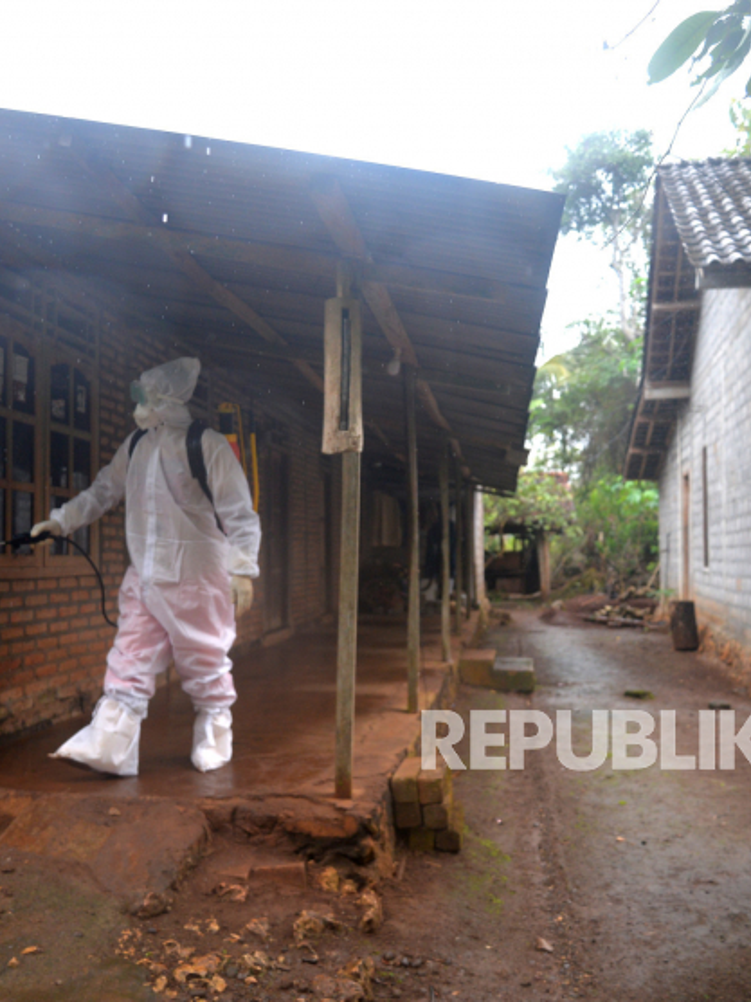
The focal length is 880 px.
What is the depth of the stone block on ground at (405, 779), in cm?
398.6
